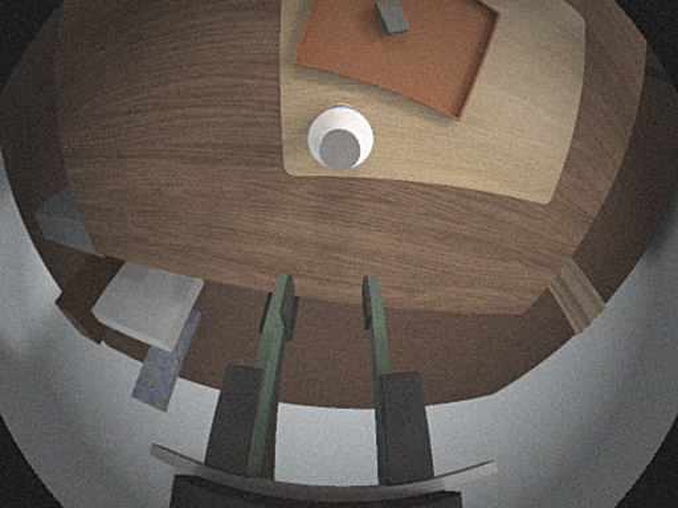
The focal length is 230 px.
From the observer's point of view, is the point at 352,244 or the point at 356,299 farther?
the point at 356,299

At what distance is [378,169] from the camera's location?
0.30 metres

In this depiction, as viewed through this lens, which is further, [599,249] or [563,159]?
[599,249]

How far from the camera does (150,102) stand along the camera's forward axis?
0.708 feet

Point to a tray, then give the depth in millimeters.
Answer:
(407, 58), 201 millimeters

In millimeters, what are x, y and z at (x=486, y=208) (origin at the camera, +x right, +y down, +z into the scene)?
(249, -77, 334)

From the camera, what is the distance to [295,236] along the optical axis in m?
0.38

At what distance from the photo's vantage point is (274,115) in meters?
0.26

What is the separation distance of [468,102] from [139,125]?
49.2 cm

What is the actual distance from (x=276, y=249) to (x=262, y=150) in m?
0.17

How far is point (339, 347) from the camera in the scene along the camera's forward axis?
1964 millimetres

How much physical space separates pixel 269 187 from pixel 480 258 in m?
0.41

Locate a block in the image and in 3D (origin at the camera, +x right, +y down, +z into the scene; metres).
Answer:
[391, 17], at (0.058, -0.262, 0.158)

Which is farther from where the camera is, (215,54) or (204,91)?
(204,91)

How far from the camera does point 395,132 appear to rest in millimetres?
268

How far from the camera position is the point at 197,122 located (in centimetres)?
25.0

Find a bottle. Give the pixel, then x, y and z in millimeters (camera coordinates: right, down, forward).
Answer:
[340, 142], at (1, -79, 151)

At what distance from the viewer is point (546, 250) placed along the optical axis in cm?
38.8

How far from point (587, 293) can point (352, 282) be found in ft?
4.83

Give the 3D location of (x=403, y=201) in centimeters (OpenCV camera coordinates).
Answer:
(9.6, -7.9, 33.5)
